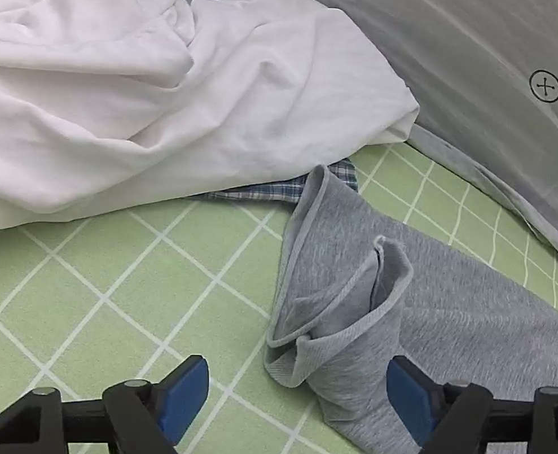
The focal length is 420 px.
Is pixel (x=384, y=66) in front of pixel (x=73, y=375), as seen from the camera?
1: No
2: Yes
1: No
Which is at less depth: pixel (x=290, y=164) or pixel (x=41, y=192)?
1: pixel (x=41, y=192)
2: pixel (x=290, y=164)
1: pixel (x=41, y=192)
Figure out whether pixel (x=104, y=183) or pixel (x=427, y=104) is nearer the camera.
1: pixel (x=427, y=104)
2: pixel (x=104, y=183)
2: pixel (x=104, y=183)
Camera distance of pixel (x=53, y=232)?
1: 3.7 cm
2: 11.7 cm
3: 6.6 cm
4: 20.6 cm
4: 20.6 cm
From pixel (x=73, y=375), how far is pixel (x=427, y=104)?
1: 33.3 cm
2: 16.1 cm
1: 33.3 cm
